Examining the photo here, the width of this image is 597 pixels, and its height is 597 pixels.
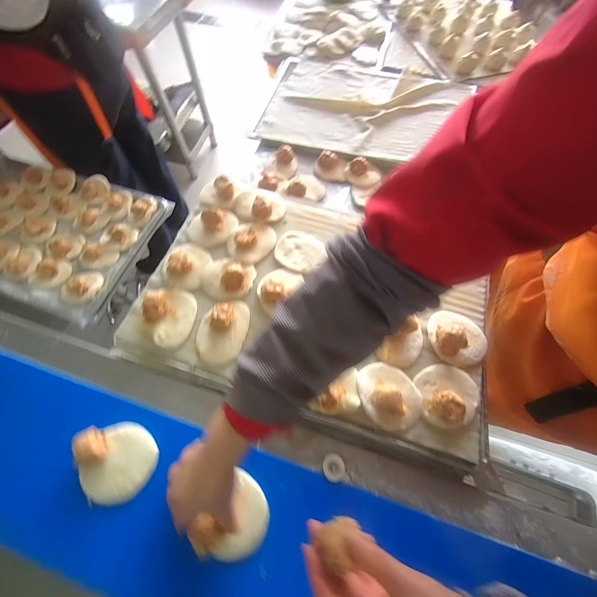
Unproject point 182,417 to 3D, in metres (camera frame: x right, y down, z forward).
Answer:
(-0.182, 0.188, 0.413)

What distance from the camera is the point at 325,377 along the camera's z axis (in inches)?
9.68

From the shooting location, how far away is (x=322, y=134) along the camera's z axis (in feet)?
2.32

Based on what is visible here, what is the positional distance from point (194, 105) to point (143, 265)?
1.06 m

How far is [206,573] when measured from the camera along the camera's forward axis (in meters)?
0.35

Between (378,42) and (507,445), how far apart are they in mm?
1628

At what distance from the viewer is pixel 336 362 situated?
0.805 ft

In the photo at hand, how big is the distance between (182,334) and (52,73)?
0.77m

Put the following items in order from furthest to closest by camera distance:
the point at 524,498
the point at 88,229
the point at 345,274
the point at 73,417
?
the point at 524,498 > the point at 88,229 > the point at 73,417 > the point at 345,274

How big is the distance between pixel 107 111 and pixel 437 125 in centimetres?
96.2

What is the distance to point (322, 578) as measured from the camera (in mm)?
235

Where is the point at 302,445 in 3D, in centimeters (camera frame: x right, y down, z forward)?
(0.6, 21.8, 39.0)

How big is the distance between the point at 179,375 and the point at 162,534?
22.4 cm

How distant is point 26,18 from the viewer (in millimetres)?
562

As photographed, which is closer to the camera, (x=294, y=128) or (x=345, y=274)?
(x=345, y=274)

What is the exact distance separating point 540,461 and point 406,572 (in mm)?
1266

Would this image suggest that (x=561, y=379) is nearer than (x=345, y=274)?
No

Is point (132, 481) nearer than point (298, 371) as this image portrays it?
No

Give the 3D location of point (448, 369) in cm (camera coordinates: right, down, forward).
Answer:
(23.7, 11.3, 41.6)

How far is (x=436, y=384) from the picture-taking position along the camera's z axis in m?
0.41

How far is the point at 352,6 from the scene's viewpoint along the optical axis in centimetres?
100.1

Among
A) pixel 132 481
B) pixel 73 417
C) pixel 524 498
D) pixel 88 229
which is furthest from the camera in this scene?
pixel 524 498

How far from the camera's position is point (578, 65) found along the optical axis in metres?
0.13
